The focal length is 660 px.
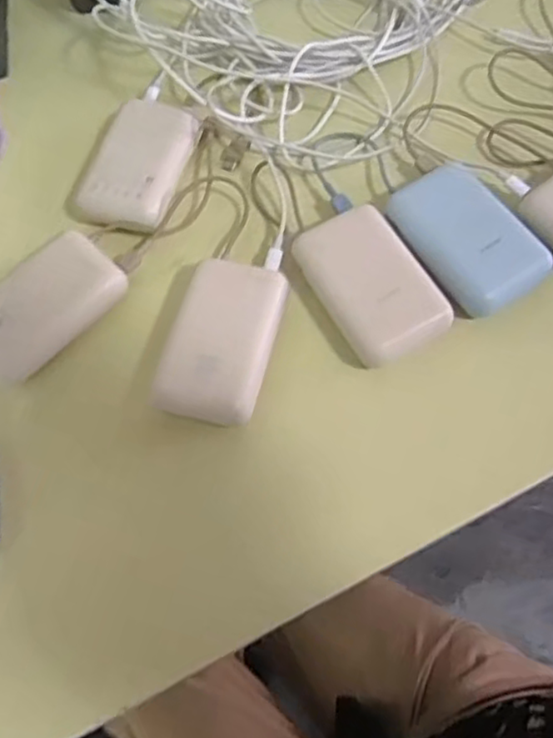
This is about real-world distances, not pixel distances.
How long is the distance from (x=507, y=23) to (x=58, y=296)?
39.8 centimetres

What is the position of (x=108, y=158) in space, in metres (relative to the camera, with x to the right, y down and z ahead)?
(-0.119, -0.150, 0.466)

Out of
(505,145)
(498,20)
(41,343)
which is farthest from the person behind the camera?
(498,20)

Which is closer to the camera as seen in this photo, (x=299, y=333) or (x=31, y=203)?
(x=299, y=333)

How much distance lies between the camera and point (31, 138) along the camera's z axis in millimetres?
511

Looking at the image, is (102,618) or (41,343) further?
(41,343)

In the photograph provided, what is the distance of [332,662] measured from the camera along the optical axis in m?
0.609

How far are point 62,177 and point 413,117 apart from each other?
0.268 metres

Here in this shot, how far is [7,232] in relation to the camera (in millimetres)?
488

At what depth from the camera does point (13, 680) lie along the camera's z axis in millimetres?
351

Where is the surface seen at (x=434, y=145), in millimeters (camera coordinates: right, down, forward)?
(114, -162, 471)

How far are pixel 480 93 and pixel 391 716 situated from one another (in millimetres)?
496

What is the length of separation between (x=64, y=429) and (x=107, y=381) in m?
0.039

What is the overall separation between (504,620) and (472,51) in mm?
860

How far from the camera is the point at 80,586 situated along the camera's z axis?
0.381m

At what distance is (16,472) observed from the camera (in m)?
0.399

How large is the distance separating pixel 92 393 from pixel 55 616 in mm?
132

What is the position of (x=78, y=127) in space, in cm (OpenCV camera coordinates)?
(-15.6, -19.1, 51.7)

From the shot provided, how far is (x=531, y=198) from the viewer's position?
0.417 meters

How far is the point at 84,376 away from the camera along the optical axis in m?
0.423

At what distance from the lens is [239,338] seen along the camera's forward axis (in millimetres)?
390

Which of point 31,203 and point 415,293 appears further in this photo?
point 31,203

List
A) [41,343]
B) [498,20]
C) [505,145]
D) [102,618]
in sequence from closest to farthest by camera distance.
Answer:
1. [102,618]
2. [41,343]
3. [505,145]
4. [498,20]
